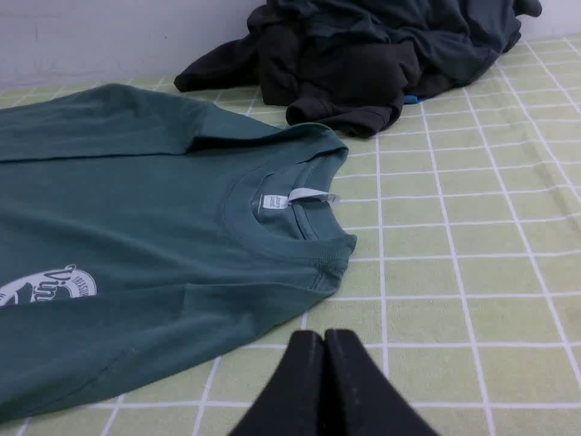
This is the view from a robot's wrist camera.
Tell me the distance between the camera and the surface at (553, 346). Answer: The distance between the lens and the surface at (553, 346) is 293 mm.
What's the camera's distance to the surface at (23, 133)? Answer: The picture puts the surface at (23, 133) at a depth of 629 mm.
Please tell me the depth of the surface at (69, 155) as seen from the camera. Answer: From the lens, the surface at (69, 155) is about 572 mm away.
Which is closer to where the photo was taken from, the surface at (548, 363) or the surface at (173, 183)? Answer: When the surface at (548, 363) and the surface at (173, 183) are compared by distance to the camera, the closer is the surface at (548, 363).
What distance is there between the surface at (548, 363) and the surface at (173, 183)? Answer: The straight-line distance between the surface at (548, 363) and the surface at (173, 183) is 343 mm.
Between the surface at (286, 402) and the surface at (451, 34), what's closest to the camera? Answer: Out of the surface at (286, 402) and the surface at (451, 34), closest to the camera is the surface at (286, 402).
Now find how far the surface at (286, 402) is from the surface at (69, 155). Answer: Going straight from the surface at (69, 155) to the surface at (286, 402) covers 546 mm.
